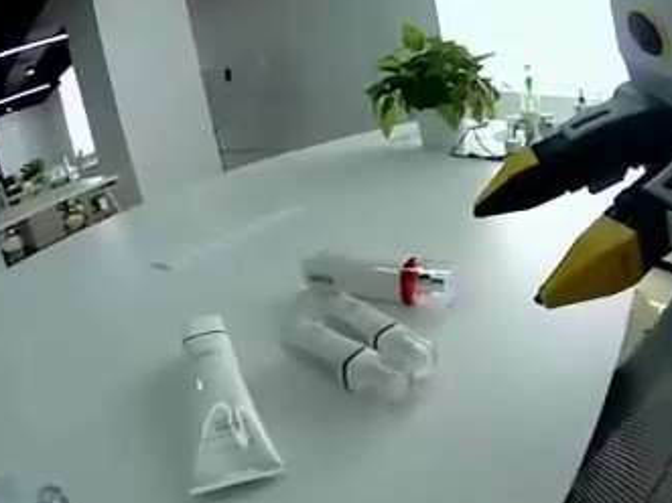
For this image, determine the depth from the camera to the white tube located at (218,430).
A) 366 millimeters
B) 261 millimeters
B) 261 millimeters
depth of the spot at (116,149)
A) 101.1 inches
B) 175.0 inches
A) 101.1 inches
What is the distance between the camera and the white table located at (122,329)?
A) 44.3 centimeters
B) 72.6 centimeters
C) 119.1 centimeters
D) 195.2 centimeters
A) 44.3 centimeters
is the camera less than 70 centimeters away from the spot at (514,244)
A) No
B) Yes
B) Yes
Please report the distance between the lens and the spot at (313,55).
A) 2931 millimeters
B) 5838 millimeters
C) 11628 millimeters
A) 2931 millimeters
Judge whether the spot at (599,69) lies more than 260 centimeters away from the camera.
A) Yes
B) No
B) No
